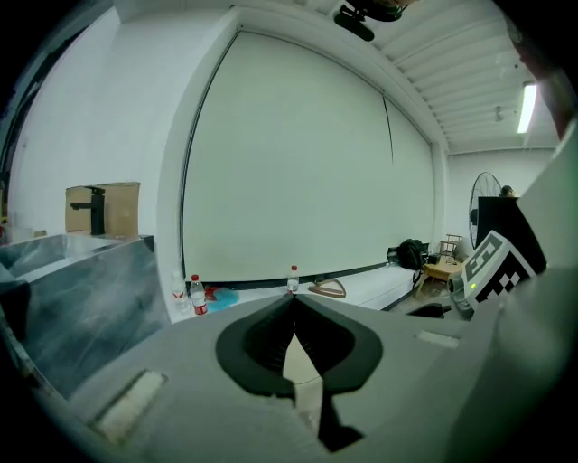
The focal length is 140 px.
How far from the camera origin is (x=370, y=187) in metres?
1.071

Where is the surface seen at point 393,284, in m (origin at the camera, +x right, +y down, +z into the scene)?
(0.994, 0.537, 1.072)

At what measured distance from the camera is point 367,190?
1.055 meters

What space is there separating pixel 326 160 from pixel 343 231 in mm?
539

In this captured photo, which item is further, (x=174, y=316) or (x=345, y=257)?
(x=345, y=257)

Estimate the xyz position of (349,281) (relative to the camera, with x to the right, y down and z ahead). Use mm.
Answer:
(510, 459, 1078)

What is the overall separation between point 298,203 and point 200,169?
1.973 feet

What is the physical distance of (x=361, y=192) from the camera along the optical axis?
3.386 feet

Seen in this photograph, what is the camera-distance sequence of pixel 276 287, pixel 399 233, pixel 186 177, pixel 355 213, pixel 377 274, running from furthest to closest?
pixel 399 233, pixel 377 274, pixel 355 213, pixel 276 287, pixel 186 177

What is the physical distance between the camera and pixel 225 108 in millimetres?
616

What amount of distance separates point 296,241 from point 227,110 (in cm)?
92.8

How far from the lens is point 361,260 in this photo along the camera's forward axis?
1.106 meters

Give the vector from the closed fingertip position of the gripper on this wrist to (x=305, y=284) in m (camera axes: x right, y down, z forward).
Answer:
(0.113, 0.372, 0.879)

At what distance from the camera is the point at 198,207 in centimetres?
64.2

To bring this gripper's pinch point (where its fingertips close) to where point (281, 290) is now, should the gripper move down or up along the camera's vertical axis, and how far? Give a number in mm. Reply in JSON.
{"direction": "down", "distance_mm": 375}

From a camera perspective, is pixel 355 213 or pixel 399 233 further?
pixel 399 233

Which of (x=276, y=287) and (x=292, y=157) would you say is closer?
(x=292, y=157)

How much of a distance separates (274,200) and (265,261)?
0.371m

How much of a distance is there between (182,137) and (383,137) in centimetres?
172.2

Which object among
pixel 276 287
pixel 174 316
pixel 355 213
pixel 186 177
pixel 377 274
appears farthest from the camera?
pixel 377 274

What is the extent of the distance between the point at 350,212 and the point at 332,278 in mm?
560

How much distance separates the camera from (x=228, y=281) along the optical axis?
2.654ft

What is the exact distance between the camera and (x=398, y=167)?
123.8 centimetres

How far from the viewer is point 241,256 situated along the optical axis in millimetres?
748

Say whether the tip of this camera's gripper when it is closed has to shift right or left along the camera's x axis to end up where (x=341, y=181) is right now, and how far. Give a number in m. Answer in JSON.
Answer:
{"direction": "right", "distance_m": 0.378}

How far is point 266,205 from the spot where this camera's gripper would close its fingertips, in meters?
0.703

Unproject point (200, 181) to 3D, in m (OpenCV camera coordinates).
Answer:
(-0.480, -0.253, 0.632)
